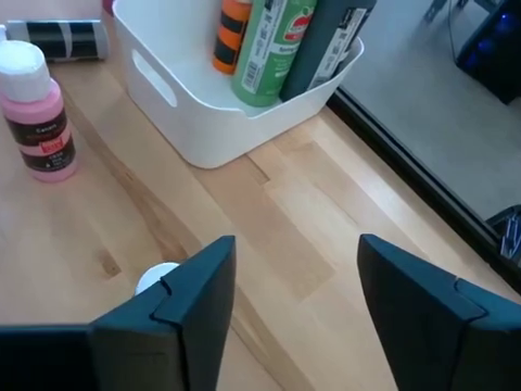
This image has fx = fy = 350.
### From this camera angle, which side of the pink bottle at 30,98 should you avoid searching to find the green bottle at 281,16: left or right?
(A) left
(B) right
A

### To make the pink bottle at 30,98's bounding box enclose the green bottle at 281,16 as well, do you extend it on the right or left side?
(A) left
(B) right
B

